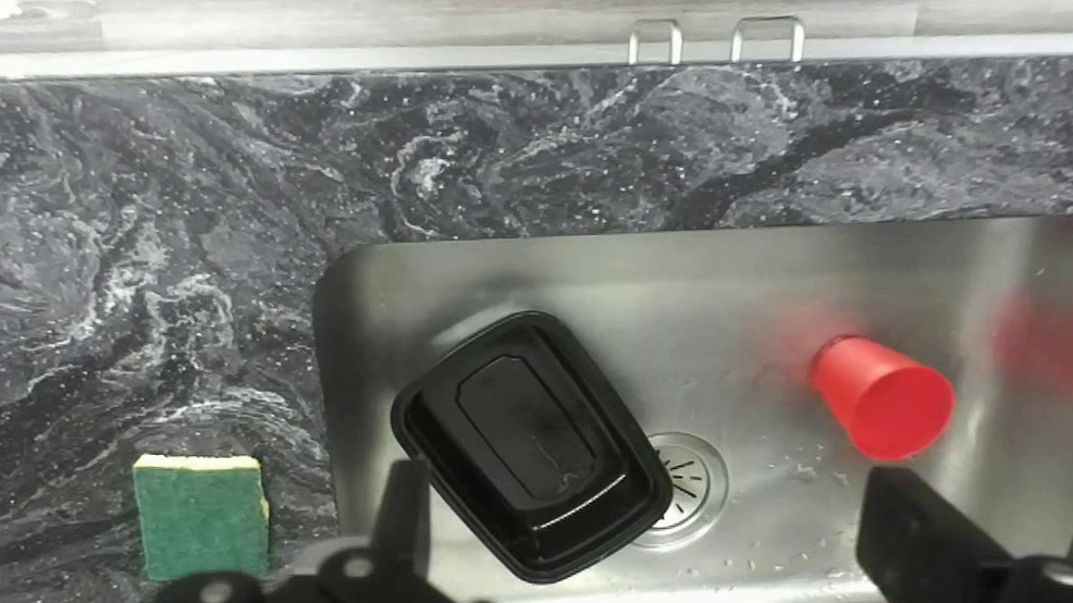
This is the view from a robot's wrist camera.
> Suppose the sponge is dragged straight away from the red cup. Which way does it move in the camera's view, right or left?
Left.
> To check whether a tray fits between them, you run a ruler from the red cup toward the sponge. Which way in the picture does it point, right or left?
Left.
